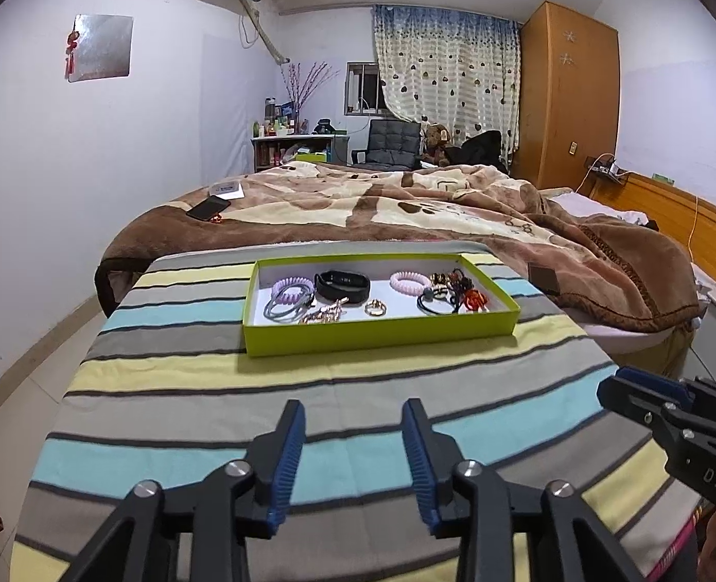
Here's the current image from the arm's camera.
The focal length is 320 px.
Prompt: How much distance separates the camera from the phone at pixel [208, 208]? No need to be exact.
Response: 35 inches

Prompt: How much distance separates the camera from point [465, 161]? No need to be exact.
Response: 87 inches

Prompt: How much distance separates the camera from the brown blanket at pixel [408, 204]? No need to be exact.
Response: 39 inches

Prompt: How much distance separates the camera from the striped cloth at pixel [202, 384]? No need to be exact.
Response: 9 inches

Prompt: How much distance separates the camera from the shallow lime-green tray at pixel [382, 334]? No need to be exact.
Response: 11 inches

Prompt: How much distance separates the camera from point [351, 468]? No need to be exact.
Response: 7 inches

